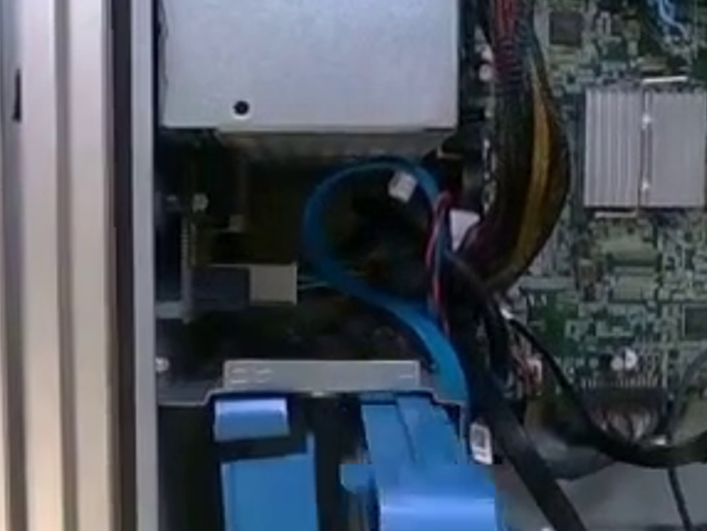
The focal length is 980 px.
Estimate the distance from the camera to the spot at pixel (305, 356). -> 24.5 centimetres
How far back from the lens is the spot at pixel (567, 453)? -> 35.7 centimetres
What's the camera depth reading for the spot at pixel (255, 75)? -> 20.6 centimetres
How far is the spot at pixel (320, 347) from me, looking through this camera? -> 25.5 centimetres
